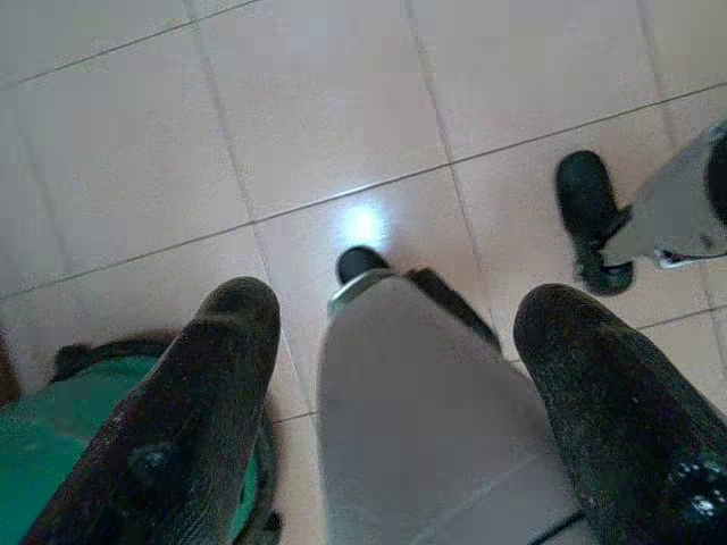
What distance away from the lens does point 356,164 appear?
0.625m

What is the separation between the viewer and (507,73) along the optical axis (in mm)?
601

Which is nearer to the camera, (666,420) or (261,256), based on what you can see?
(666,420)

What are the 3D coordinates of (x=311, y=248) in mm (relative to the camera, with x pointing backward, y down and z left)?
(-642, -29, 78)

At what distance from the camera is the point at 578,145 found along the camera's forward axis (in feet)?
1.992

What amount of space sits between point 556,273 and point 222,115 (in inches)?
20.07

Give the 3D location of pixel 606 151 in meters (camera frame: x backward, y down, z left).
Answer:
(-0.607, -0.156, -0.319)

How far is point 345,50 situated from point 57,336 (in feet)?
1.942

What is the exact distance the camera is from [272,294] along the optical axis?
0.102m

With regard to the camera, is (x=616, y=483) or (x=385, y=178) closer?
(x=616, y=483)

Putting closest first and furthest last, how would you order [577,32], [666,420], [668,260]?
[666,420], [668,260], [577,32]

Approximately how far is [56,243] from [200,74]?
324 mm

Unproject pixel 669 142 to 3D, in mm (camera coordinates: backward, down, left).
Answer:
(-593, -164, -395)

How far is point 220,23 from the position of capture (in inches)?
24.31

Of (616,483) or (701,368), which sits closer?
(616,483)

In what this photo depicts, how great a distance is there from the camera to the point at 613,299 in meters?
0.622

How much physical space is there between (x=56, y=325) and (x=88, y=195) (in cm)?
20.2

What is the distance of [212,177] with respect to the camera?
2.101ft

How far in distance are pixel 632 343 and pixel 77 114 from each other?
0.763 metres

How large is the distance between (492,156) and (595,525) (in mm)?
588

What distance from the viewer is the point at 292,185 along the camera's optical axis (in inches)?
24.98

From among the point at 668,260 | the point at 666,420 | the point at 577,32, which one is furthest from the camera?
the point at 577,32

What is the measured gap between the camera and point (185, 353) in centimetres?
7.1
